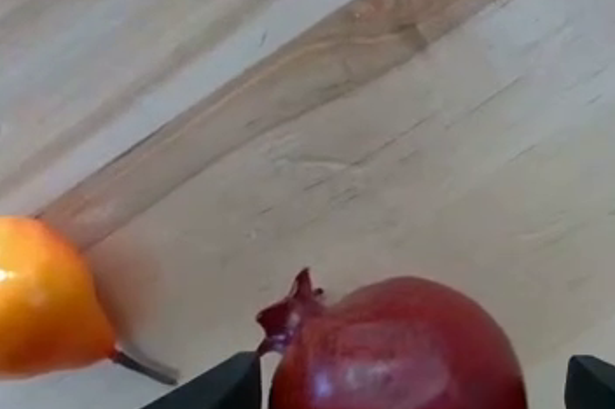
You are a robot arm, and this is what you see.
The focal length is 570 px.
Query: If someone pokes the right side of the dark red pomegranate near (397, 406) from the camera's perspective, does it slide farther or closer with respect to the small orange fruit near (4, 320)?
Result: Closer.
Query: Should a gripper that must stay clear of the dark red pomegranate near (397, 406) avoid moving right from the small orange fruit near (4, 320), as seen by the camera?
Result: Yes.
